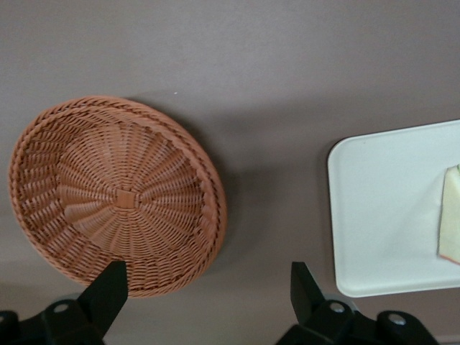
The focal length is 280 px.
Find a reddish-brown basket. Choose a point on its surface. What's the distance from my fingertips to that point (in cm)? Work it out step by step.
Where the fingertips would meet: pixel (211, 265), depth ~ 16.3 cm
Reddish-brown basket: pixel (108, 195), depth ~ 40.7 cm
Ahead = object depth - fingertip depth = 40.7 - 16.3 = 24.4 cm
Right of the fingertips ~ -16.9 cm
Down from the fingertips ~ -2.5 cm
Distance = sqrt(ahead**2 + right**2 + down**2) = sqrt(24.4**2 + (-16.9)**2 + (-2.5)**2) = 29.8 cm
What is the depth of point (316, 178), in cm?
39.5
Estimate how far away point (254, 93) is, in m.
0.361
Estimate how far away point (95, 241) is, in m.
0.437
